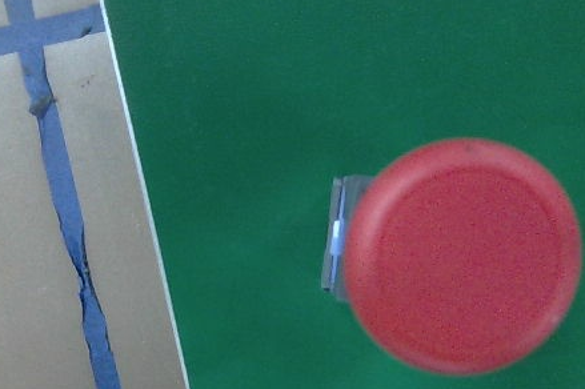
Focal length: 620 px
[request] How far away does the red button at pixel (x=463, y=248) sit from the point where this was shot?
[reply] The red button at pixel (x=463, y=248) sits 12.5 cm from the camera.
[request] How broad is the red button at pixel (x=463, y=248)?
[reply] The span of the red button at pixel (x=463, y=248) from edge to edge is 4.9 cm.
